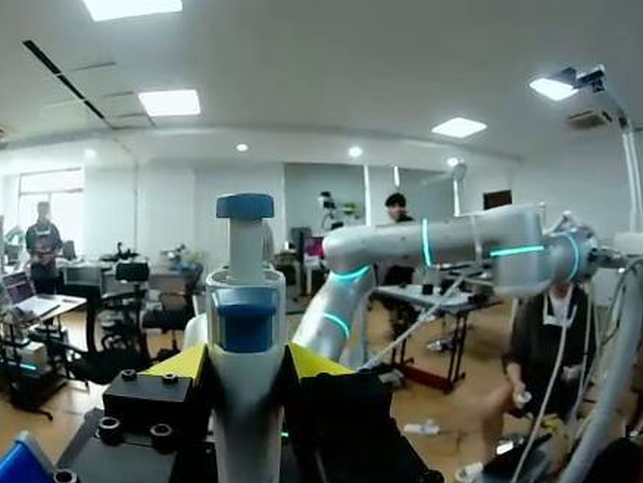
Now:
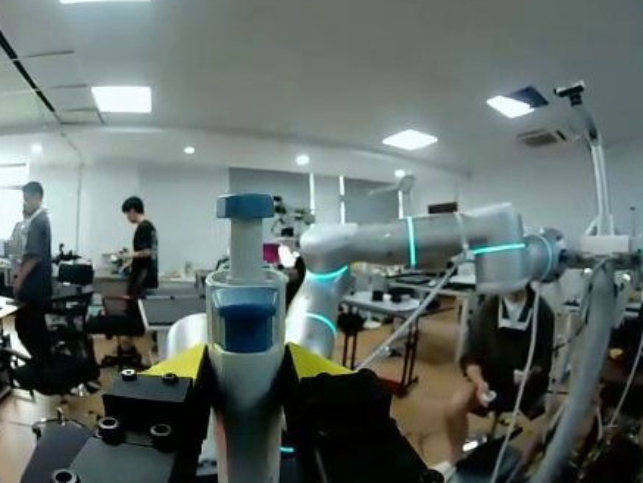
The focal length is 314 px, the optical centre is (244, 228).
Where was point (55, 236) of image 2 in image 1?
[113, 235]
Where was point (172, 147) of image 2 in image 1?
[225, 146]
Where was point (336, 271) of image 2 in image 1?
[356, 272]
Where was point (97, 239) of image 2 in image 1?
[156, 237]
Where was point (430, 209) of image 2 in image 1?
[485, 198]
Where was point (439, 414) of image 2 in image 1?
[476, 413]
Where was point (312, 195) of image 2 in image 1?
[367, 186]
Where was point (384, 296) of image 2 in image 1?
[434, 290]
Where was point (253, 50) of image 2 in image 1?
[292, 48]
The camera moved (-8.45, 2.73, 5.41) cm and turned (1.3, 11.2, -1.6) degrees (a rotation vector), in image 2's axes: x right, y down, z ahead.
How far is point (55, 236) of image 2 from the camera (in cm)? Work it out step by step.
Match in image 1: (113, 235)
Lens distortion: too large to triangulate
Estimated depth ≈ 451.3 cm
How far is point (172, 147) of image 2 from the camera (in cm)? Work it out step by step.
Match in image 1: (225, 146)
Lens distortion: small
Without the rotation = (225, 146) rotated by (-1.3, -11.2, 1.6) degrees = (164, 150)
Disparity in x = 164 - 172 = -8 px, too small to triangulate
Estimated depth ≈ 431.7 cm
